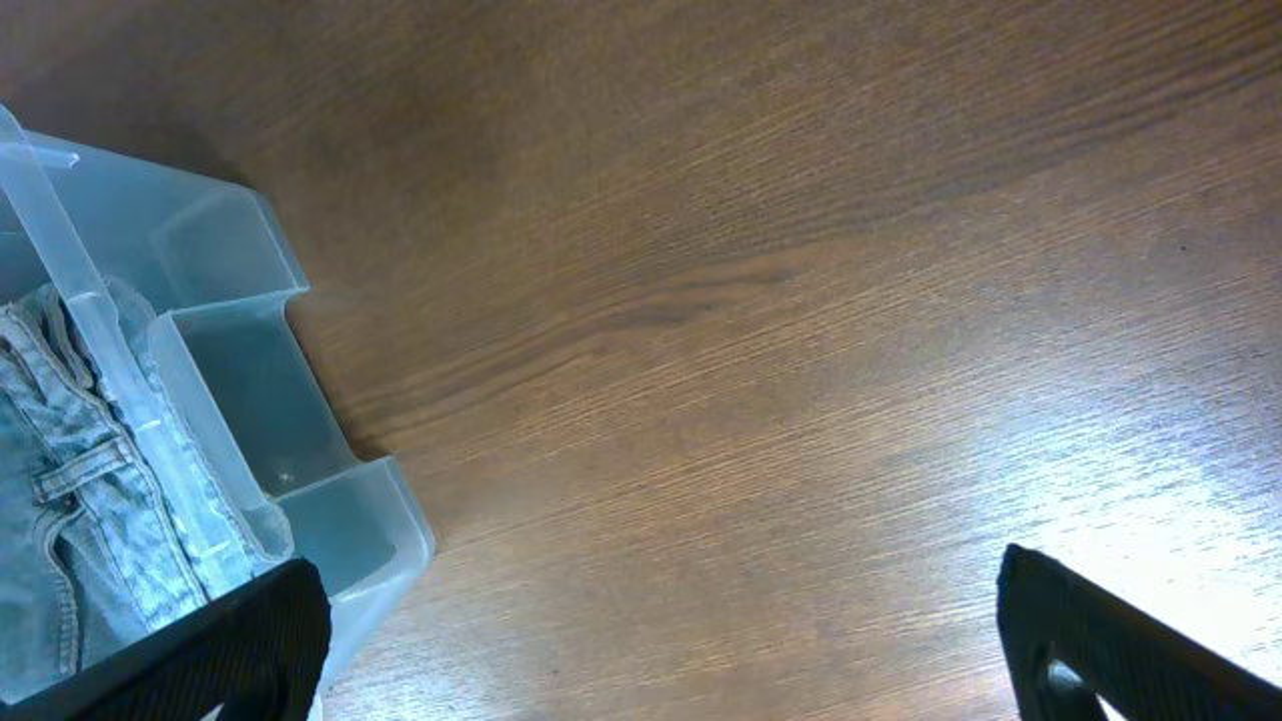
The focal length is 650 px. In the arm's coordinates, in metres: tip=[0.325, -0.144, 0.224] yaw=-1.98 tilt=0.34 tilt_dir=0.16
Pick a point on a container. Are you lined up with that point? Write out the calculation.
Container: pixel (117, 217)
Going straight down, the gripper lands at: (726, 362)
Gap right in the picture ≈ -0.288 m
Gap up in the picture ≈ 0.071 m
Picture right, in the arm's axes = (cos(yaw), sin(yaw)) = (cos(-1.98), sin(-1.98)) = (-0.398, -0.917)
Picture up, in the arm's axes = (-sin(yaw), cos(yaw)) = (0.917, -0.398)
Move = gap right * picture right + gap up * picture up = -0.288 * (-0.398, -0.917) + 0.071 * (0.917, -0.398) = (0.180, 0.236) m
New position = tip + move = (0.325, -0.144) + (0.180, 0.236) = (0.505, 0.092) m
Distance to move = sqrt(0.180^2 + 0.236^2) = 0.297 m
Lined up (within 0.02 m)? 0.297 >= 0.02, so no
